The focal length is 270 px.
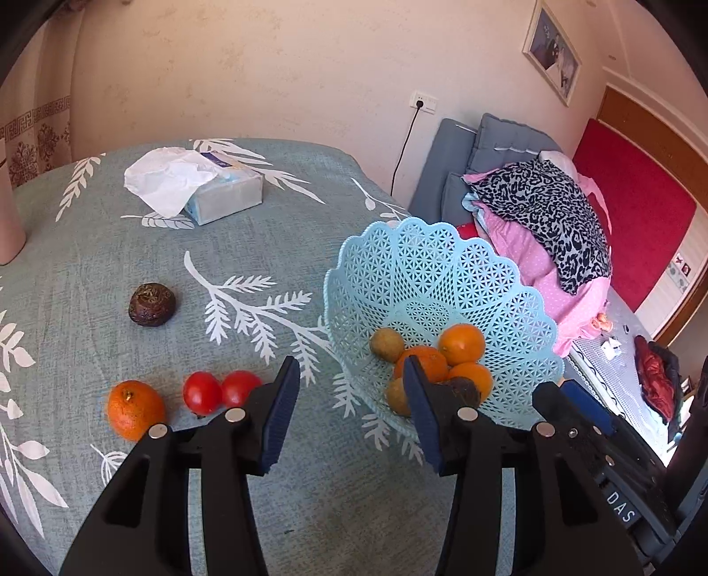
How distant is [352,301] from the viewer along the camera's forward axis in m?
0.219

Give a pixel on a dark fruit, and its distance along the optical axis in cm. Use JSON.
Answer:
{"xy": [151, 304], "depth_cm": 16.5}

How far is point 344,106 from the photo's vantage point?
962 millimetres

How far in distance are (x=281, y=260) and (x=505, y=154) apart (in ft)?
5.138

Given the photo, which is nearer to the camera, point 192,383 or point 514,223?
point 192,383

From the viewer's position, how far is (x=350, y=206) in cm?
37.2

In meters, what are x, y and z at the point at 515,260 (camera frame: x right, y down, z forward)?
(0.774, -0.152, 1.111)

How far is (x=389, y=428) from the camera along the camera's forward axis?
174 millimetres

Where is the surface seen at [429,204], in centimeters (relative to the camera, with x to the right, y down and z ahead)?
(44.4, -50.2, 144.7)

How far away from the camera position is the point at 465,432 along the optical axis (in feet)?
0.224

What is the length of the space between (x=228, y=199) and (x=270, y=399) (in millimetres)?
258

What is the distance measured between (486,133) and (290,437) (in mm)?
1556

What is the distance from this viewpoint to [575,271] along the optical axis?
83.7cm

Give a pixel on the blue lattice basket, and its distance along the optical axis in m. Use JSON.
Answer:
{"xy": [443, 275], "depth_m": 0.274}

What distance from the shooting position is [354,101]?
96.3 centimetres

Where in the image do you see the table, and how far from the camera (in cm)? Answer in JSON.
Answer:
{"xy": [288, 248], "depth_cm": 27.6}

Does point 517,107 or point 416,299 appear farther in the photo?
point 517,107

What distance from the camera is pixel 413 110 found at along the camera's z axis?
1108mm

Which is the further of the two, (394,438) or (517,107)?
(517,107)

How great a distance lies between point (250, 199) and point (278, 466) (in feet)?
0.924
